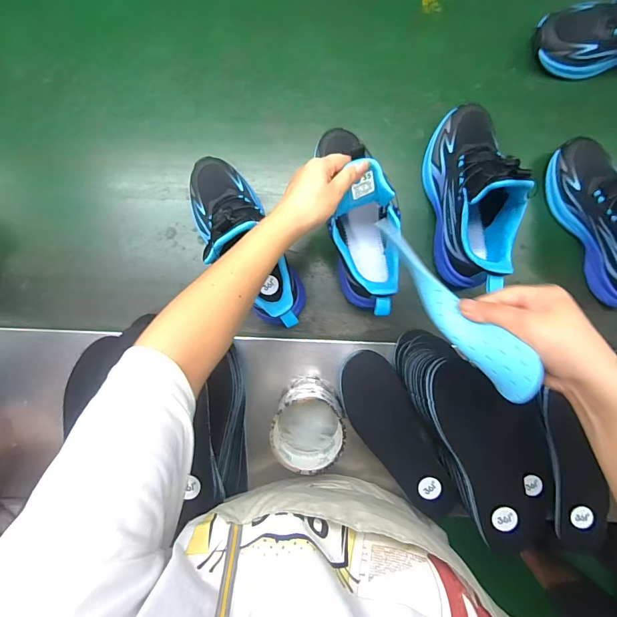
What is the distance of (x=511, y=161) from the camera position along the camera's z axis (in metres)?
0.412

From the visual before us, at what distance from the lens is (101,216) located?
0.548 metres

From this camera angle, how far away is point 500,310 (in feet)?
0.934

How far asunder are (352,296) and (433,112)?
294 mm

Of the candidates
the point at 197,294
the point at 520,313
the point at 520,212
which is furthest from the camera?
the point at 520,212

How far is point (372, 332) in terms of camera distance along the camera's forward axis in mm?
545

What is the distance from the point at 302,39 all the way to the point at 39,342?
57.6 centimetres

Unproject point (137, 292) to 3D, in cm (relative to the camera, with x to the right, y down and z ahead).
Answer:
(-25.0, -2.4, 55.0)

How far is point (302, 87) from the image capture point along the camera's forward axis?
1.798ft

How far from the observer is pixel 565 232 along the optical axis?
54.7cm

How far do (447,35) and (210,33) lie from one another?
346mm

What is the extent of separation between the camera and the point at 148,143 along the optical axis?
54.5 cm

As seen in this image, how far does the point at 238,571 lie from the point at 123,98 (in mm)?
610

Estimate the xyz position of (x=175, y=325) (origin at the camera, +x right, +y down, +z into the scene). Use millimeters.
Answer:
(-105, 13, 296)

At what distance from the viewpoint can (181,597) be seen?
19.3cm

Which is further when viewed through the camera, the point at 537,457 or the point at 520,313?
the point at 537,457

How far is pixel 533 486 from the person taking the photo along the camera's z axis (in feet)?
1.651

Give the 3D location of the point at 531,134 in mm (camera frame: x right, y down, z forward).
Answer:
(326, -255, 551)

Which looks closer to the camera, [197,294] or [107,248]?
[197,294]

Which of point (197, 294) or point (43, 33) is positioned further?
point (43, 33)

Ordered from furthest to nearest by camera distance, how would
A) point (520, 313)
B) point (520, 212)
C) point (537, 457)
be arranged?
point (537, 457) → point (520, 212) → point (520, 313)

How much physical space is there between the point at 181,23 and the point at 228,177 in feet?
0.847

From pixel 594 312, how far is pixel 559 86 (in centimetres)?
33.1
